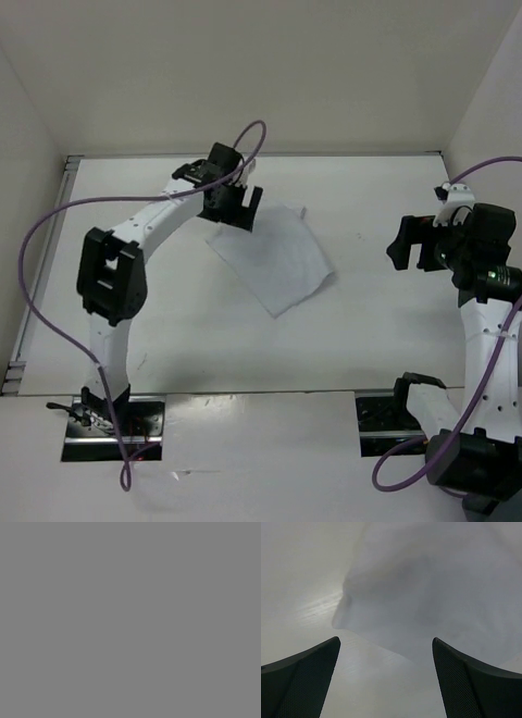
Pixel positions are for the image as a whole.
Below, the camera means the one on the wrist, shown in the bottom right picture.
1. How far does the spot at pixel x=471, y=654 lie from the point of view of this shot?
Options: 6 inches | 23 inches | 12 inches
12 inches
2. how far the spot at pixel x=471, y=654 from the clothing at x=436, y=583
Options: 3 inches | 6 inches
6 inches
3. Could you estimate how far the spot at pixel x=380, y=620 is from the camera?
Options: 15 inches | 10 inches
10 inches
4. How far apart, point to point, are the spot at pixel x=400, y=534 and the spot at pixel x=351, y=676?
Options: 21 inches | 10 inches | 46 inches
10 inches
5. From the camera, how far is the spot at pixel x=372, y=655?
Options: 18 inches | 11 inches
11 inches
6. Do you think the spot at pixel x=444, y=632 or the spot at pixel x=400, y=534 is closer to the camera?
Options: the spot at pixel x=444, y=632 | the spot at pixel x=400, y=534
the spot at pixel x=400, y=534
